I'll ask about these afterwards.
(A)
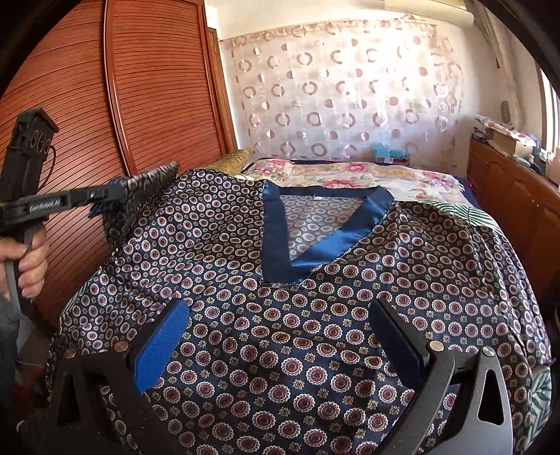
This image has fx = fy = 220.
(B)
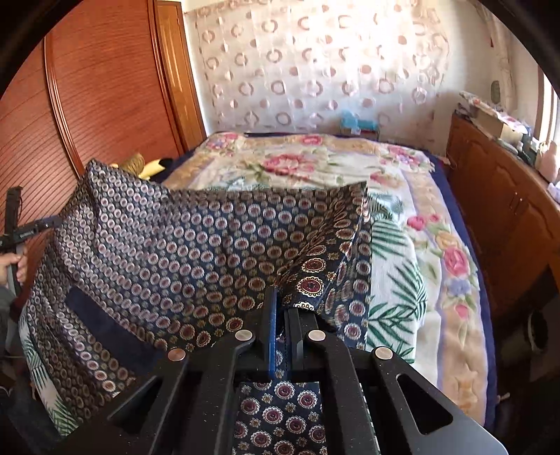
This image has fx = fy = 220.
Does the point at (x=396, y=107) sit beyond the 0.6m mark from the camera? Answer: yes
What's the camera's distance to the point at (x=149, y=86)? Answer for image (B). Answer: 0.859m from the camera.
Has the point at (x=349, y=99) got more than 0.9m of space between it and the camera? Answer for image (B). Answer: yes
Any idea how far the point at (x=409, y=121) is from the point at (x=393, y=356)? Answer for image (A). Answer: Roughly 2.130m in a straight line.
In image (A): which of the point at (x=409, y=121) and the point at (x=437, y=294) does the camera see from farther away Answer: That's the point at (x=409, y=121).
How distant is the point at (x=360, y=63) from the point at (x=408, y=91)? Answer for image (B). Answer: The distance is about 0.472m.
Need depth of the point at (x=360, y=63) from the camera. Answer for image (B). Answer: It's about 1.296m away.
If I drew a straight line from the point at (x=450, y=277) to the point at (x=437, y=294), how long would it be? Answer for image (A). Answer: Roughly 0.039m.
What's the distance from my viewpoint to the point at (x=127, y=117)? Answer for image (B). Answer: Approximately 0.809m.
